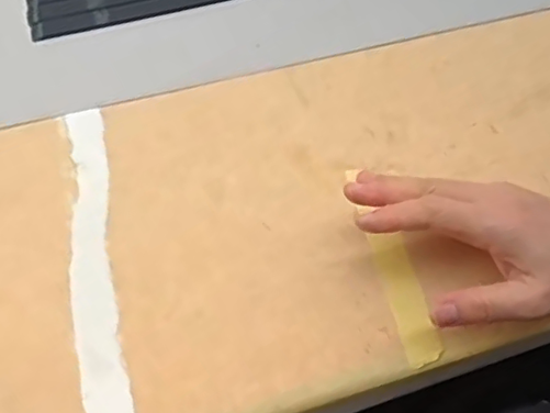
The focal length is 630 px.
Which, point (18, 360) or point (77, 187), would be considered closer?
point (18, 360)

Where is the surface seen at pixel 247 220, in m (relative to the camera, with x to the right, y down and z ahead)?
(-0.017, 0.010, 0.449)

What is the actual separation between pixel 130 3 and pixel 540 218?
0.359 meters

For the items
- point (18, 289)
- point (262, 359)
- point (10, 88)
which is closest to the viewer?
point (262, 359)

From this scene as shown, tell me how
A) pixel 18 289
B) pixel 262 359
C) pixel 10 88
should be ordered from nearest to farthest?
1. pixel 262 359
2. pixel 18 289
3. pixel 10 88

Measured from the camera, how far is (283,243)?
438 millimetres

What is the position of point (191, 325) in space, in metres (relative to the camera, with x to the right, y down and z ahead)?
(-0.052, 0.078, 0.429)

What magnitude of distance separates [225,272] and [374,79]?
183mm

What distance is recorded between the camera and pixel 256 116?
0.479 metres

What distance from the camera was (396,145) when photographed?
1.494ft

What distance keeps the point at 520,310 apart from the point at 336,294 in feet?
0.406

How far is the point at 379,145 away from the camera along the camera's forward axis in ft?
1.502

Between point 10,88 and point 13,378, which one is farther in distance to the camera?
point 10,88

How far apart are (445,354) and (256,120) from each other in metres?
0.218

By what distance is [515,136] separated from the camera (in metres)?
0.445

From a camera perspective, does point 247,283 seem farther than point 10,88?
No

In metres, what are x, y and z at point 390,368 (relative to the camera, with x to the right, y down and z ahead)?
(0.074, 0.105, 0.397)

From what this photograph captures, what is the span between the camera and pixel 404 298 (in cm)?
41.3

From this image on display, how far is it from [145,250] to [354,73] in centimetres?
19.9

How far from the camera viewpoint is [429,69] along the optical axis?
1.562 ft

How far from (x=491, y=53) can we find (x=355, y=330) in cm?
23.8

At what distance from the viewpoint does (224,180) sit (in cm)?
46.2

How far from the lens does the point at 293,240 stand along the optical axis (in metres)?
0.438
